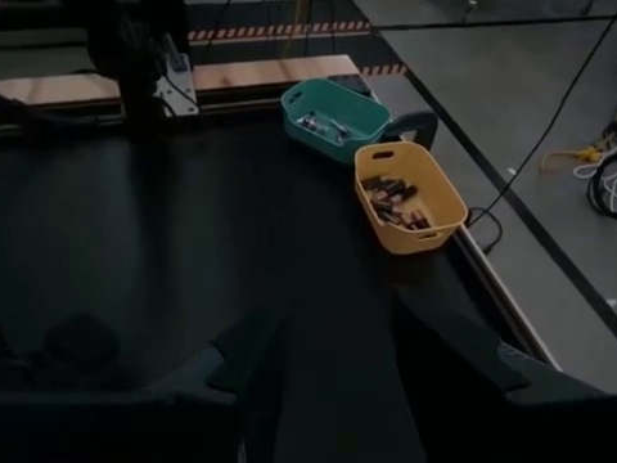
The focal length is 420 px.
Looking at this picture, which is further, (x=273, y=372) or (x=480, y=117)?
(x=480, y=117)

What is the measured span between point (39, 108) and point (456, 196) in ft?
2.046

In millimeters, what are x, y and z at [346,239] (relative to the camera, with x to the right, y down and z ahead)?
(48, 11, 533)

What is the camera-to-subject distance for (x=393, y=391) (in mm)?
413

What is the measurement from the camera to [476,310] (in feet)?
1.584

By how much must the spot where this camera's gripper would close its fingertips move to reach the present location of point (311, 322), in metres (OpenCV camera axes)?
(-0.005, 0.079, 0.343)

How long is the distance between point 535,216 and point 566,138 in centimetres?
70.8

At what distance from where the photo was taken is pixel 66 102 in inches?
25.29

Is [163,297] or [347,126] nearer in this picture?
[163,297]

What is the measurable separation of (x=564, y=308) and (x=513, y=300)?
1271mm

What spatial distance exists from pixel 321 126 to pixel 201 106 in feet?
0.650

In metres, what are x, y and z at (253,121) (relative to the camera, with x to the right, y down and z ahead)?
(-0.089, -0.179, 0.676)

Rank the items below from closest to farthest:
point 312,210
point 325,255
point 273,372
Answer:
point 273,372 < point 325,255 < point 312,210

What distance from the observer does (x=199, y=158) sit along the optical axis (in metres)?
0.606

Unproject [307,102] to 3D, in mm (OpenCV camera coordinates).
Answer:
(-1, -210, 680)

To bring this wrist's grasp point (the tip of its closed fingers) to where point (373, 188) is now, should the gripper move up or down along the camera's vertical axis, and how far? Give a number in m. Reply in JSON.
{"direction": "up", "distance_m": 0.078}

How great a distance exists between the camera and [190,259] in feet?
1.606

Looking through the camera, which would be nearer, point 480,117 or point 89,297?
point 89,297

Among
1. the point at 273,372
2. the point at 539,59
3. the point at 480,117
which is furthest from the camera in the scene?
the point at 539,59

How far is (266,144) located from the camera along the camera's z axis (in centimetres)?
64.0

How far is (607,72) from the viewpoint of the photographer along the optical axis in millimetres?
2759

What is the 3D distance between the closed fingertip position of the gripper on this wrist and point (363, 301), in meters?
0.376

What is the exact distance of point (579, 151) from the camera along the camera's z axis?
2.171m

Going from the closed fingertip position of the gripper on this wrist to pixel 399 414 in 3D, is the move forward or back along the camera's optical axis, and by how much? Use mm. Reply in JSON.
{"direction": "forward", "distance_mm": 289}

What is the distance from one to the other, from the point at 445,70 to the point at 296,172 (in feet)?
7.743

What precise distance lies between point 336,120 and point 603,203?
1705 mm

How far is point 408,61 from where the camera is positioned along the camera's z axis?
8.643ft
